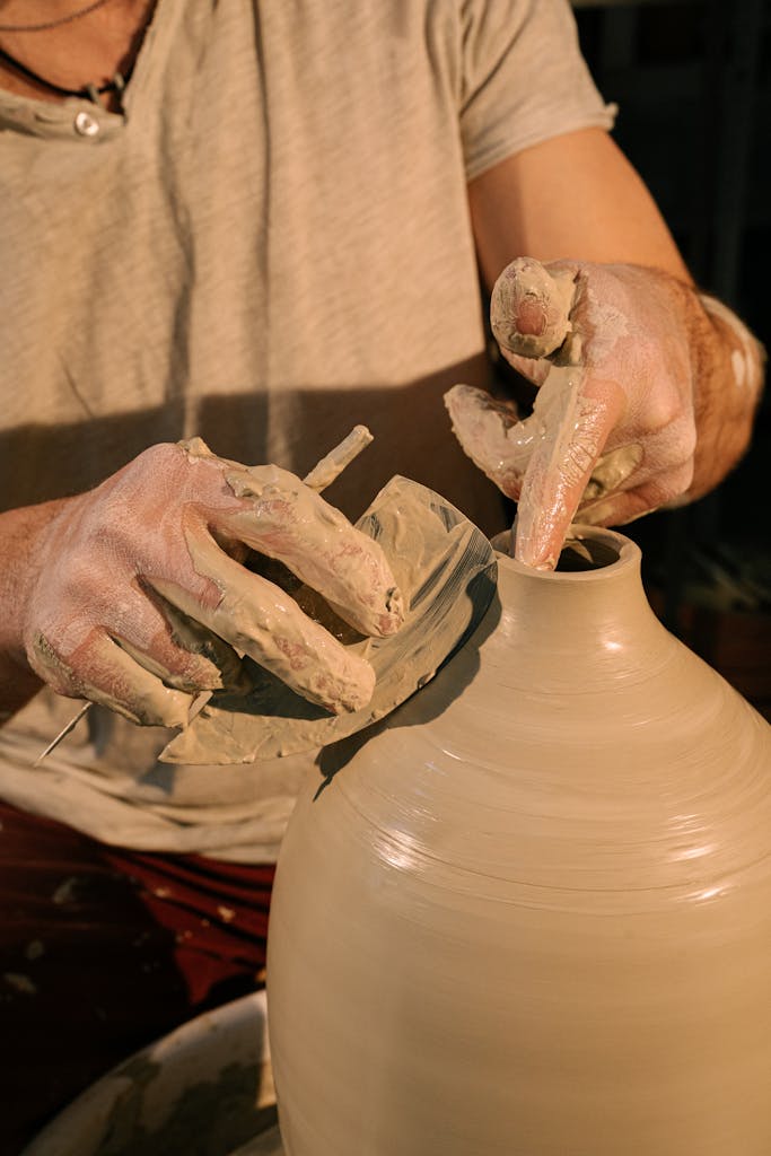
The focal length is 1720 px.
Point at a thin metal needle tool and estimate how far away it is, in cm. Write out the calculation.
Pixel: (315, 483)
Edge pixels: (37, 765), (368, 430)
Size in the image = sqrt((368 - 37)**2 + (765 - 430)**2) = 471 px
Actual size ~ 16.5 cm
Depth = focal length * actual size / size in the image = 1720 * 16.5 / 471 = 60.3 cm
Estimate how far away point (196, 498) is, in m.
0.59
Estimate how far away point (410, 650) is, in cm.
60.0
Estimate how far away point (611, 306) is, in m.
0.71
